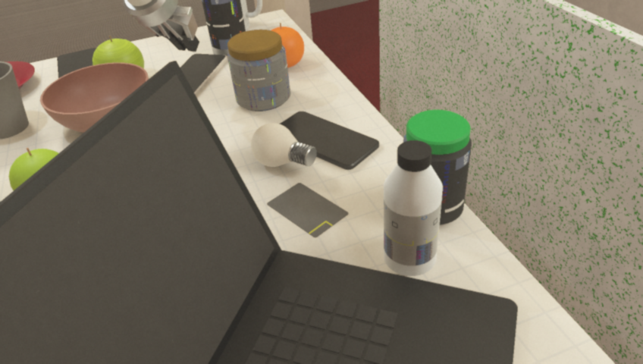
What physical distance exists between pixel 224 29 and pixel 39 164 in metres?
0.417

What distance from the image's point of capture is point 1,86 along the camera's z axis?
74.9 cm

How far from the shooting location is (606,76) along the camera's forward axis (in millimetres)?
657

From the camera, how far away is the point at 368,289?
0.505 m

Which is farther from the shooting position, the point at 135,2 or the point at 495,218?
the point at 495,218

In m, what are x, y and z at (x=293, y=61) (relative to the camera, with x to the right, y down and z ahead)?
(-0.047, -0.199, 0.875)

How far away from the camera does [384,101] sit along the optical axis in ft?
4.393

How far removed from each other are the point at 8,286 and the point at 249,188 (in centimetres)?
36.4

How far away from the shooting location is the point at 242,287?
49.4 centimetres

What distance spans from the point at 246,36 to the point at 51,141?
0.323 m

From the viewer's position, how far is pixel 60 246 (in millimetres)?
340

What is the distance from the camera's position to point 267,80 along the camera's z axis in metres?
0.763

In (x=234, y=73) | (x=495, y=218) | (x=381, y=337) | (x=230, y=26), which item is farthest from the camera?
(x=495, y=218)

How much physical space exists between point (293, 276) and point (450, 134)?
0.207 m

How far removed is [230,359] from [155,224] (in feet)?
0.452

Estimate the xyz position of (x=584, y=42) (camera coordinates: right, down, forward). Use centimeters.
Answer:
(33.3, -17.6, 67.5)

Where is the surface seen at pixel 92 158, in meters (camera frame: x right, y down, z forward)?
(-0.158, -0.016, 0.367)

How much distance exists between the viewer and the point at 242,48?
0.745 m

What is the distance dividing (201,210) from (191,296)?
2.84 inches

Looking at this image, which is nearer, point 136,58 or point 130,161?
point 130,161

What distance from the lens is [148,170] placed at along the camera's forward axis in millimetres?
409

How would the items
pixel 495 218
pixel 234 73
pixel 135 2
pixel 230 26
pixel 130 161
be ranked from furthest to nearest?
1. pixel 495 218
2. pixel 230 26
3. pixel 234 73
4. pixel 135 2
5. pixel 130 161
